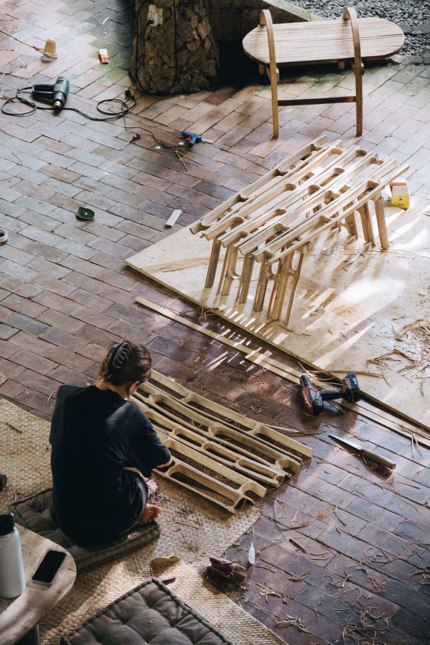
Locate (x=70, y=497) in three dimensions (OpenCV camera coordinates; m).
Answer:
(-0.61, 0.74, 2.95)

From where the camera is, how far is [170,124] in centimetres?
658

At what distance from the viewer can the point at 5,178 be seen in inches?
232

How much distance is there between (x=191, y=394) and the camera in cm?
409

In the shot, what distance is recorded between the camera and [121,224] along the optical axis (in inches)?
215

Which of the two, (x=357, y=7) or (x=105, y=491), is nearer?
(x=105, y=491)

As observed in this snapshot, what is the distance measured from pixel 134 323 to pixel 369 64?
434 centimetres

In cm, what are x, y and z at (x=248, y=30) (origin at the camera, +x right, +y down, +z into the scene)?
(34, -297, 713)

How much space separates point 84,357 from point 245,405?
1.06m

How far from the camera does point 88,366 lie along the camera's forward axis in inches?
170

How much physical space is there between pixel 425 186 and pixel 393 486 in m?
3.02

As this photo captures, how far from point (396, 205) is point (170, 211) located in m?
1.80

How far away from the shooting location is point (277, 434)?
153 inches

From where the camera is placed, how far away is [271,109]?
6641 millimetres

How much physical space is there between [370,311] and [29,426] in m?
2.32

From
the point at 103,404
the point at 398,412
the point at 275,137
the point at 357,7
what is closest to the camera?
the point at 103,404

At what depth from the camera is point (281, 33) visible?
6.41 meters

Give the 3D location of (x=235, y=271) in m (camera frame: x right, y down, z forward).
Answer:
(0.15, -0.37, 5.04)

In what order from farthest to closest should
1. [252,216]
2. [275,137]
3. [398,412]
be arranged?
[275,137] → [252,216] → [398,412]

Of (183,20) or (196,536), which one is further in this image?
(183,20)

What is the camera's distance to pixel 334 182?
15.7ft

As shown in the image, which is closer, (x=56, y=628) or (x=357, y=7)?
(x=56, y=628)

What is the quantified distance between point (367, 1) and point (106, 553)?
7404 millimetres
